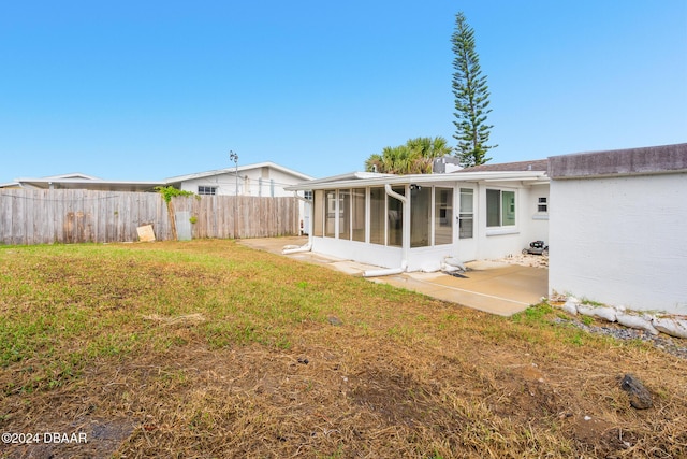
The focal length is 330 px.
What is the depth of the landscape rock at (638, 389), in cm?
262.5
